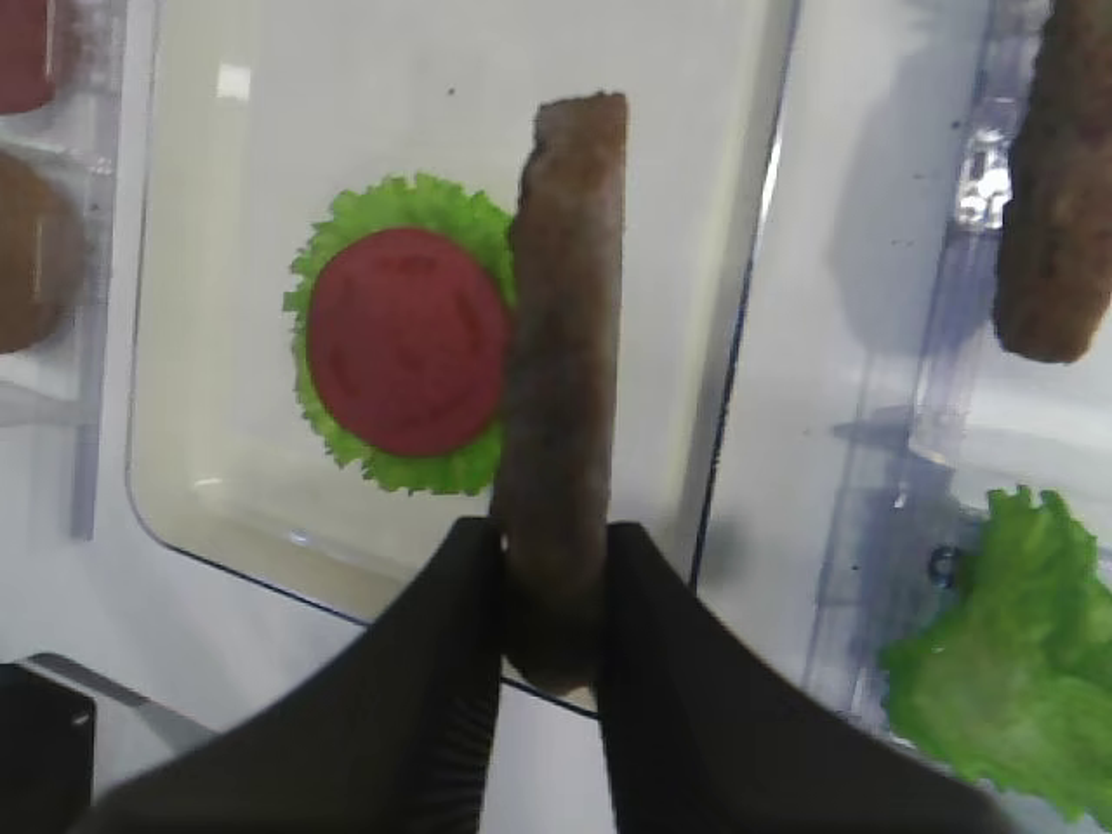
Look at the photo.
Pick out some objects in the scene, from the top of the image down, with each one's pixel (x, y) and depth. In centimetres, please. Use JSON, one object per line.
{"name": "red tomato slice", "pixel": [37, 37], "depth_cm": 37.0}
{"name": "clear plastic container", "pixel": [59, 108], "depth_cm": 39.0}
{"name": "cream plastic tray", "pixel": [266, 112], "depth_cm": 34.8}
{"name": "green lettuce leaf", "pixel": [430, 202], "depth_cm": 29.7}
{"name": "brown round patty", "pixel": [42, 242], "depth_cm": 37.4}
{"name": "red tomato slice", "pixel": [409, 334], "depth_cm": 29.6}
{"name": "clear plastic container", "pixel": [982, 417], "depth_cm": 25.2}
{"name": "green lettuce leaf", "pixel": [1010, 687], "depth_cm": 19.7}

